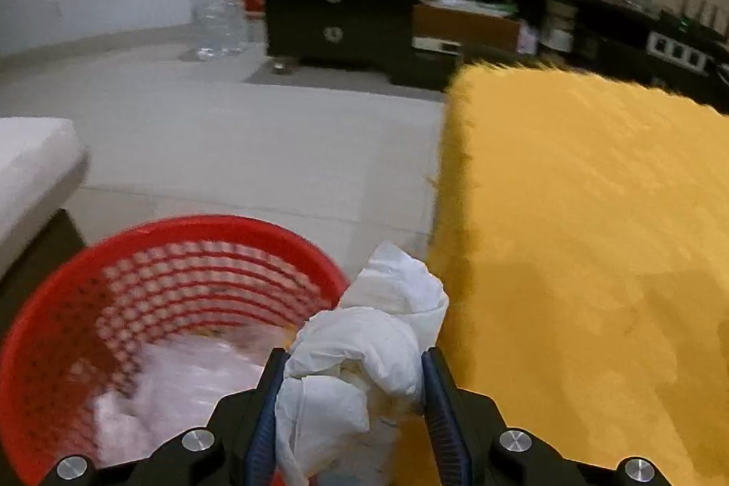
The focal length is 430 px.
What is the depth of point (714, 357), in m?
0.202
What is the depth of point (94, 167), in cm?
106.1
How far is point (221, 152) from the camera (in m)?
1.076
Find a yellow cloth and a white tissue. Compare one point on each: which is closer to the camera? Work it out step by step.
Yellow cloth: pixel (637, 264), depth ≈ 26.1 cm
White tissue: pixel (353, 364), depth ≈ 10.5 cm
Compare the depths: 10.5 < 26.1
Closer: white tissue
